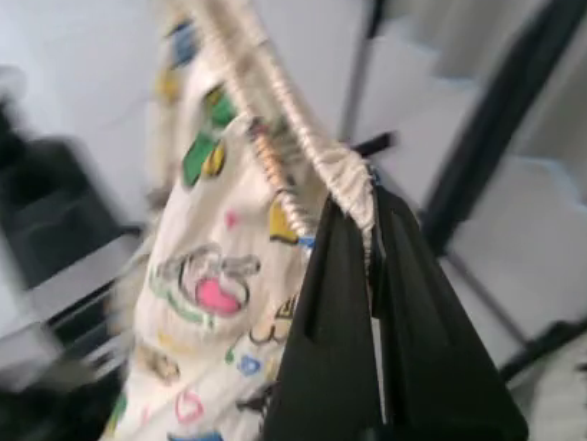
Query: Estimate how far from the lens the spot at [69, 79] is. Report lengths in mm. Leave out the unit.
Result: 1461
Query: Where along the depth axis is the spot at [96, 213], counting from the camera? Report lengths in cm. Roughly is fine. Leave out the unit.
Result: 65
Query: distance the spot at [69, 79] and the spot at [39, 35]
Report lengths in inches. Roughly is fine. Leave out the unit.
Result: 9
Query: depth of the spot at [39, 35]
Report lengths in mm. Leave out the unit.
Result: 1552
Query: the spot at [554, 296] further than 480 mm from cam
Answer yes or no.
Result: Yes.
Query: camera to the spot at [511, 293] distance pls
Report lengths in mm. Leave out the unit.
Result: 1172
